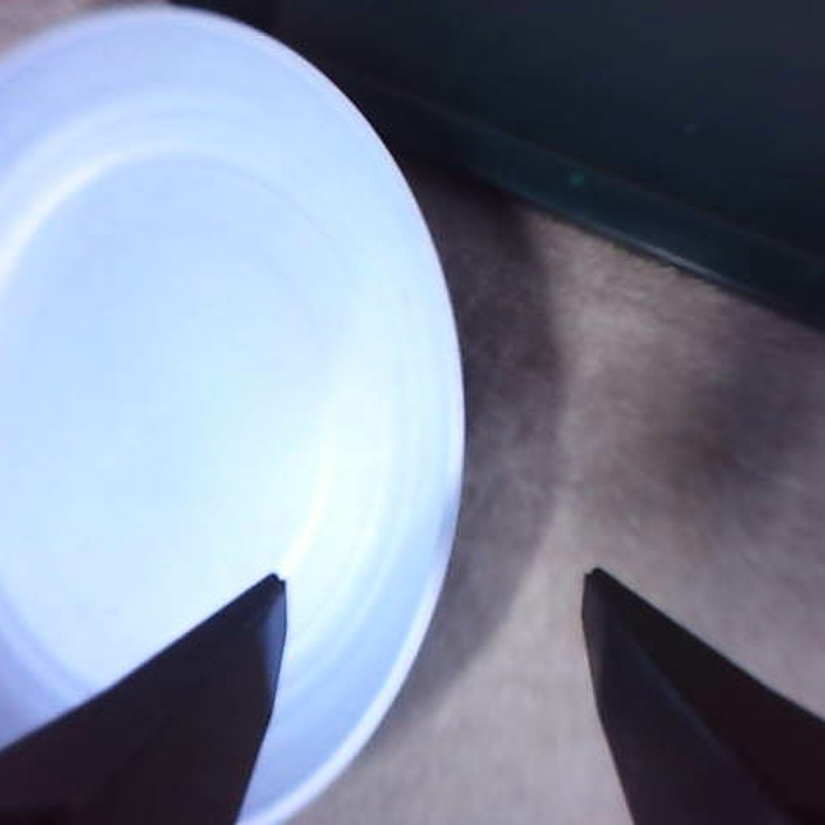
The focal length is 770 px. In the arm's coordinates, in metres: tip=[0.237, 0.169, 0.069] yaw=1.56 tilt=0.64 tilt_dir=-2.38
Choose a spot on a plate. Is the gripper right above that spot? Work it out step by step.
Plate: pixel (169, 365)
Where the gripper would land: (537, 564)
Gap right in the picture ≈ -0.100 m
Gap up in the picture ≈ 0.046 m
Picture right, in the arm's axes = (cos(yaw), sin(yaw)) = (cos(1.56), sin(1.56)) = (0.011, 1.000)
Picture up, in the arm's axes = (-sin(yaw), cos(yaw)) = (-1.000, 0.011)
Move = gap right × picture right + gap up × picture up = -0.100 × (0.011, 1.000) + 0.046 × (-1.000, 0.011) = (-0.047, -0.099) m
Goal = tip + move = (0.237, 0.169) + (-0.047, -0.099) = (0.190, 0.070) m
Distance to move = √((-0.047)² + (-0.099)²) = 0.110 m
Lined up (within 0.02 m)? 0.110 ≥ 0.02, so no
